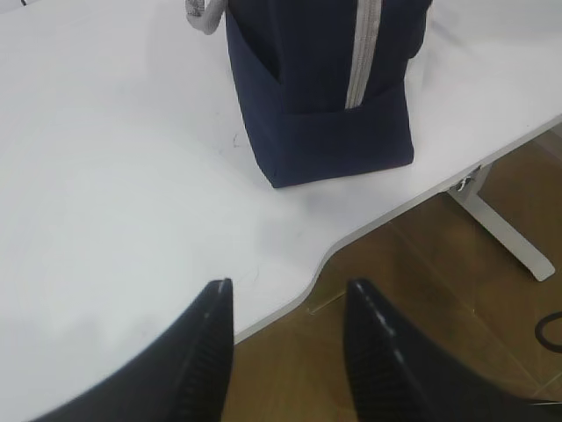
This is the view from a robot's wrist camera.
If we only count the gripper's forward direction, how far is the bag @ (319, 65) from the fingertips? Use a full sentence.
The fingertips would come level with the bag @ (319, 65) after a forward move of 0.205 metres.
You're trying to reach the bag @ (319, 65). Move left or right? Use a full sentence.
Horizontally, the bag @ (319, 65) is offset from the gripper to the right.
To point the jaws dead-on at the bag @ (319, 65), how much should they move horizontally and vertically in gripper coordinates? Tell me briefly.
It's 0.022 metres to the right and 0.054 metres up.
